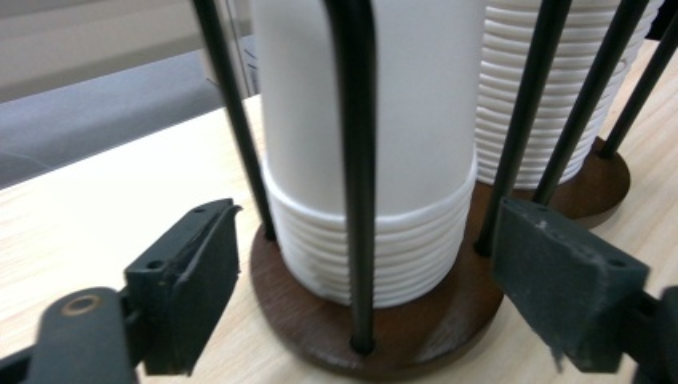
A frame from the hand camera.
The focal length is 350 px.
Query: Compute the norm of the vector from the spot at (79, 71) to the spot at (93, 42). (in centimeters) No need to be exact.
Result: 11
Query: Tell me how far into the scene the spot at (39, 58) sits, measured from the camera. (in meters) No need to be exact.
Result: 1.09
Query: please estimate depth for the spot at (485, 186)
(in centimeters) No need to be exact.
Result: 17
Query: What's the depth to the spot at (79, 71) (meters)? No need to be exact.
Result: 1.17
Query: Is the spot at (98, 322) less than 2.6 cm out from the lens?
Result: nope
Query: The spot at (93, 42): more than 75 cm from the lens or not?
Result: yep
